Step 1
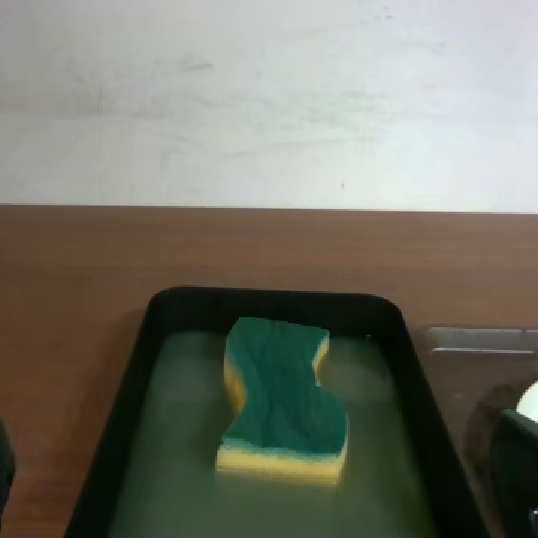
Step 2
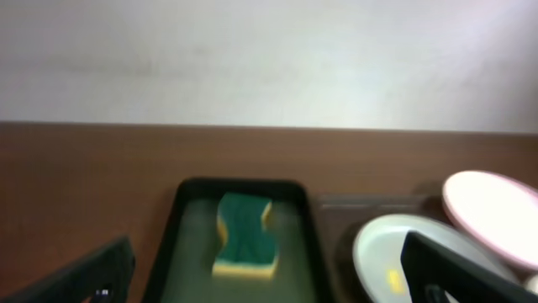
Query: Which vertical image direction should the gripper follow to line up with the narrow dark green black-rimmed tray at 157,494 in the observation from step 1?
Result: down
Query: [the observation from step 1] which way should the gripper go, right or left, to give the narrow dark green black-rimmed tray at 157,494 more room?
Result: right
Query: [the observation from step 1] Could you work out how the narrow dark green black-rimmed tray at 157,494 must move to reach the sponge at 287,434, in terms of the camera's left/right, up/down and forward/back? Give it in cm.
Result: right by 7.1, up by 3.1, forward by 0.5
